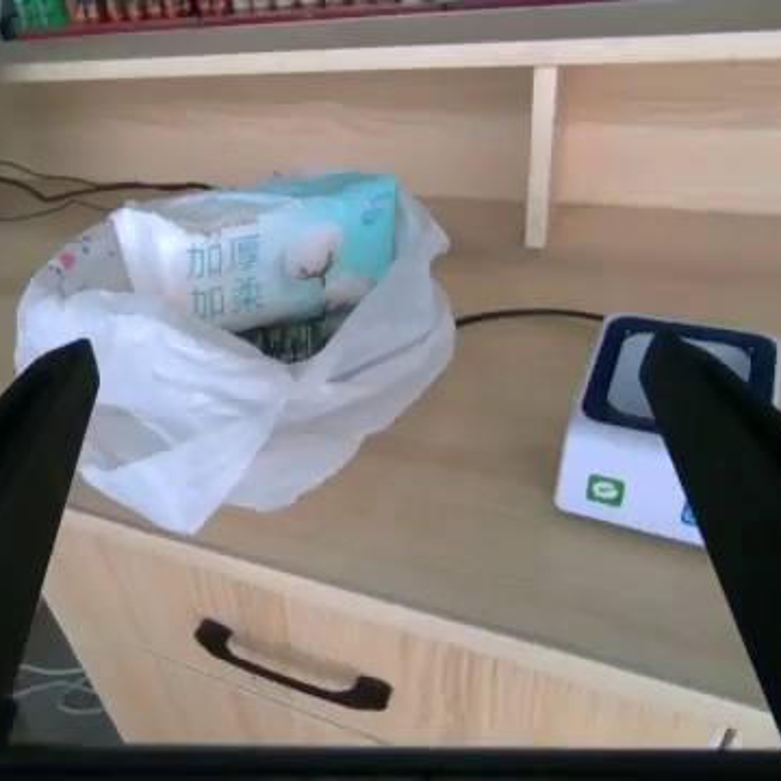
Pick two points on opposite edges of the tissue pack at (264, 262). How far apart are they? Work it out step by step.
Physical span ≈ 9.4 cm
Edges: (254, 190), (274, 323)
Span in the image = √((274 - 254)² + (323 - 190)²) = 134 px
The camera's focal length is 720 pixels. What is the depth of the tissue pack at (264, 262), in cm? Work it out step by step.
Depth = focal length · physical span / span in the image = 720 · 9.4 / 134 = 50.5 cm
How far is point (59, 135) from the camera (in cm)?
89.2
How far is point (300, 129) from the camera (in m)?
0.757
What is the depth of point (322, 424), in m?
0.363
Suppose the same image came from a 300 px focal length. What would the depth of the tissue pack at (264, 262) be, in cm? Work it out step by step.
Depth = focal length · physical span / span in the image = 300 · 9.4 / 134 = 21.0 cm
